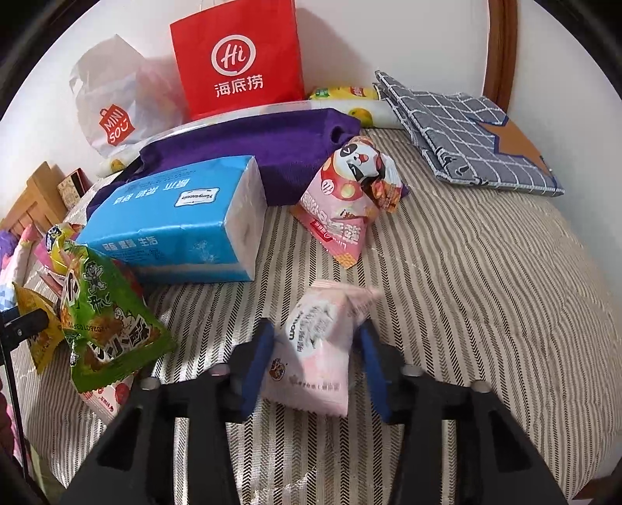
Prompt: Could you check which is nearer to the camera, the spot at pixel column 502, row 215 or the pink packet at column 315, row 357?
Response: The pink packet at column 315, row 357.

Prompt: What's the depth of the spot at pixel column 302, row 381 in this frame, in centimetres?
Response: 9.0 cm.

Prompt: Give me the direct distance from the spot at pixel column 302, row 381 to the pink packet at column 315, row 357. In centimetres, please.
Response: 1.2 cm.

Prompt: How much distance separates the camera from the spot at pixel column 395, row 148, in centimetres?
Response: 29.3 cm.

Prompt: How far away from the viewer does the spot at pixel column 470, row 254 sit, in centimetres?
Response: 16.0 cm.

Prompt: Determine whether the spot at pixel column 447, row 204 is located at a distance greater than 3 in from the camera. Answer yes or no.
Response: Yes.

